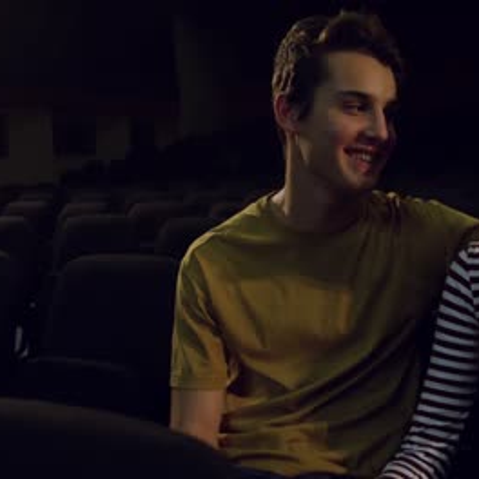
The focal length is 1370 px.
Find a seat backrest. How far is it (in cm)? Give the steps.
Position in the image: (117, 316)
Edge pixels: (69, 262), (167, 407)
Size in the image = √((167 − 69)² + (407 − 262)²) = 175 px
Physical size ≈ 39.9 cm
Depth = focal length × physical size ÷ size in the image = 1370 × 39.9 ÷ 175 = 312.4 cm
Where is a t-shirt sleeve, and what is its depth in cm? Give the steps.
Position in the image: (196, 334)
Edge pixels: (189, 253), (204, 389)
Size in the image = √((204 − 189)² + (389 − 253)²) = 137 px
Physical size ≈ 25.9 cm
Depth = focal length × physical size ÷ size in the image = 1370 × 25.9 ÷ 137 = 259.0 cm
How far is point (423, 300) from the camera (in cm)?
261.0
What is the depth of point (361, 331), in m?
2.577
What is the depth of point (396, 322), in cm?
257.7
